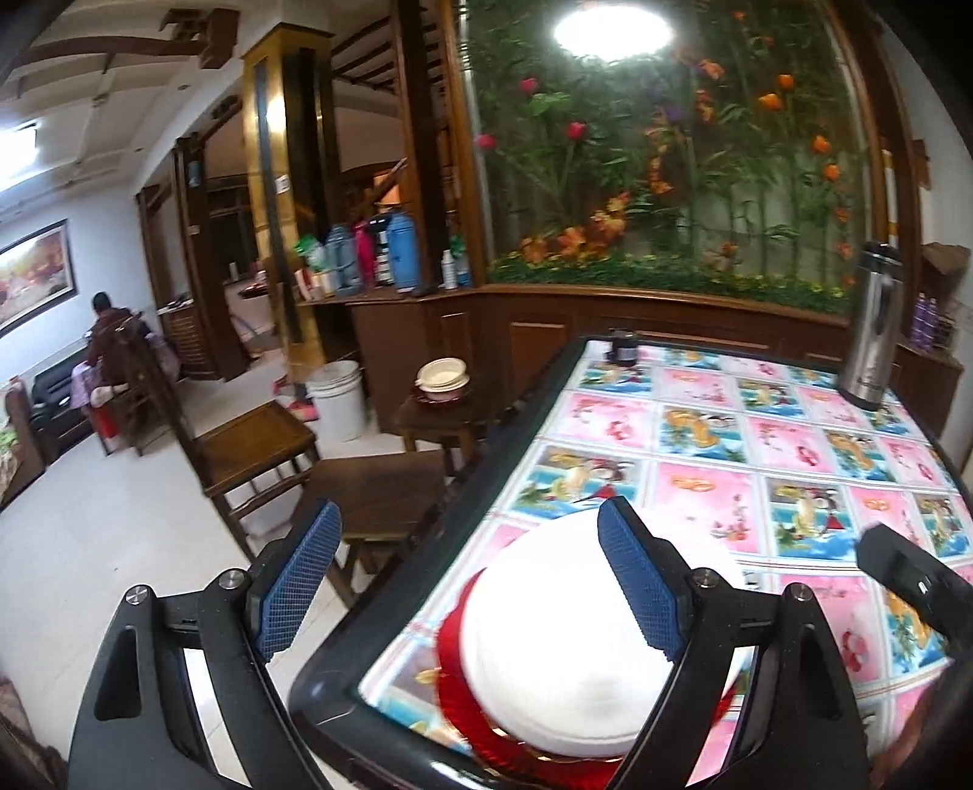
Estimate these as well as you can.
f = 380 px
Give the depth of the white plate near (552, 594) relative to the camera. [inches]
7.2 inches.

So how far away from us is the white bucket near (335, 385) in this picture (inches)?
72.4 inches.

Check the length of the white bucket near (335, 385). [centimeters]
44.0 centimeters.

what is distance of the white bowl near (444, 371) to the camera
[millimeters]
1185 millimeters.

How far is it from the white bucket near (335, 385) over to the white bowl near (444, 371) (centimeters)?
88.6 centimeters.

